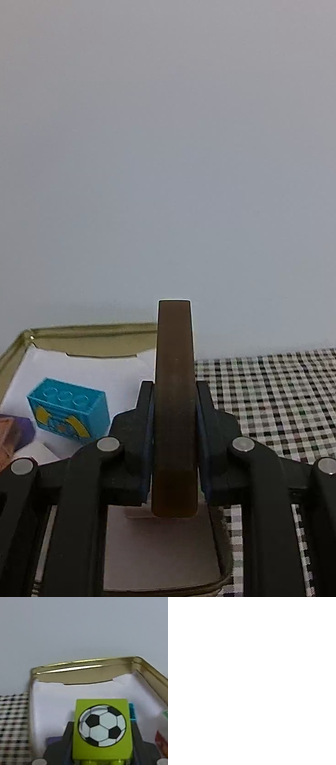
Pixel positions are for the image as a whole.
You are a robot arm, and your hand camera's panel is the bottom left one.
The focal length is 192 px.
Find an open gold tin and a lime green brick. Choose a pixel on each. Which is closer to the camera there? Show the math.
Open gold tin: pixel (85, 666), depth: about 32.7 cm
Lime green brick: pixel (102, 730), depth: about 10.2 cm
Depths: 10.2 < 32.7
Answer: lime green brick
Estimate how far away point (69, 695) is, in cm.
30.2
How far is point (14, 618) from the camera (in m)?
0.270
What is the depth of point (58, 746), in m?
0.094
